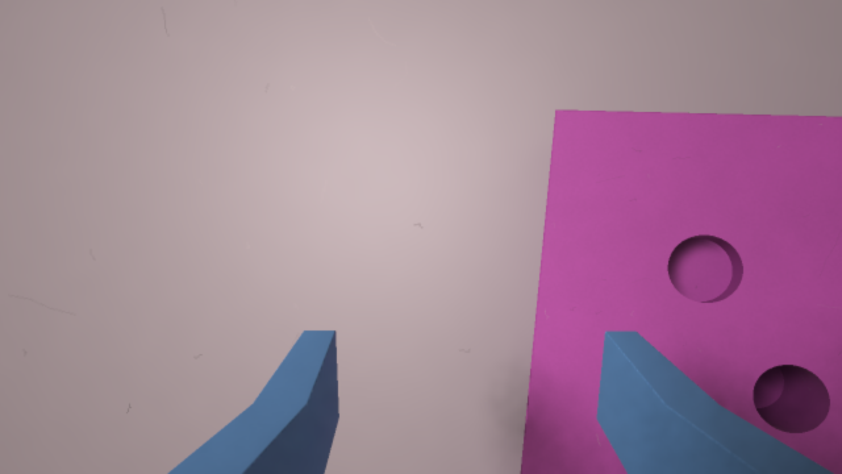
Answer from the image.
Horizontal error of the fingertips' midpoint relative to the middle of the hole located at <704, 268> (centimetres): 6.4 cm
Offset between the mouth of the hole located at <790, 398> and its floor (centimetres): 3.0 cm
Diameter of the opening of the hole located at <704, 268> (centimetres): 2.0 cm
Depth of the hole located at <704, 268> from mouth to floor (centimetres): 1.0 cm
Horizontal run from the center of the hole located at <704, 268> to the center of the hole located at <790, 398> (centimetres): 4.1 cm
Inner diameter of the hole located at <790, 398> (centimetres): 1.8 cm
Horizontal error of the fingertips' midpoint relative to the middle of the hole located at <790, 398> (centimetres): 8.0 cm
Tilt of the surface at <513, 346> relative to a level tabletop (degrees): 0 deg
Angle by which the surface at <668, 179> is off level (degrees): 0 deg
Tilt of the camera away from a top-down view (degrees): 16 deg
